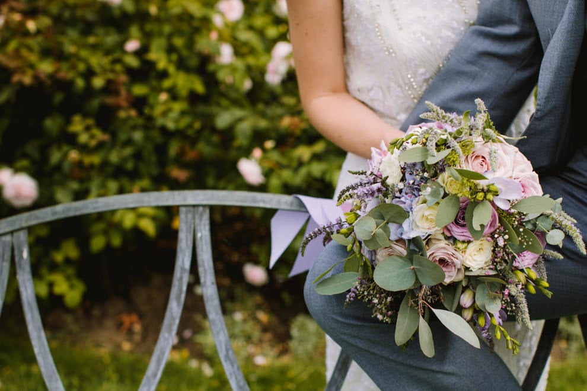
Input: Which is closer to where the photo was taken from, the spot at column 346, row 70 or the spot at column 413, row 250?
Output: spot at column 413, row 250
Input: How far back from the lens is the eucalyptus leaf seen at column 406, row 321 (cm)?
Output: 113.4
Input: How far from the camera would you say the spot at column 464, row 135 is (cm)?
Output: 110.8
